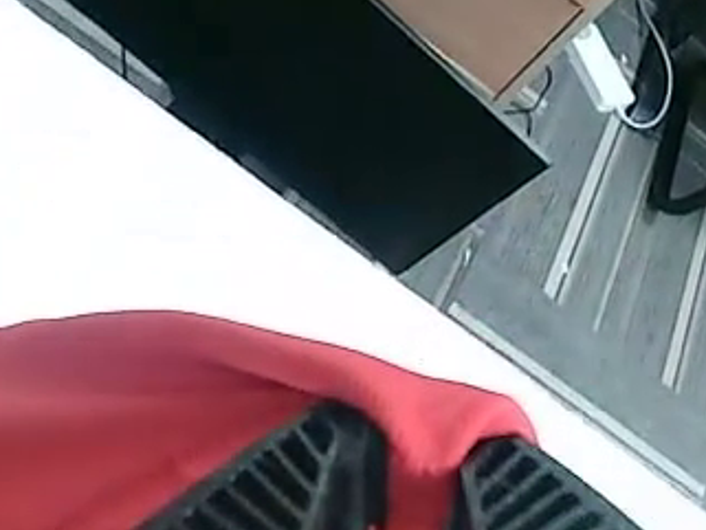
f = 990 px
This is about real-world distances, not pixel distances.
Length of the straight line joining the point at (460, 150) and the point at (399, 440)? approx. 91.9cm
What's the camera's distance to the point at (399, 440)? approx. 12.7cm
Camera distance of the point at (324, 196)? approx. 120.5cm
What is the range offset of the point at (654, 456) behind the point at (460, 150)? approx. 31.9cm
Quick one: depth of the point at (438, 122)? approx. 101.6cm
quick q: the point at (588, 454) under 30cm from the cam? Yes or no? no
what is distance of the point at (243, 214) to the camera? approx. 37.7cm
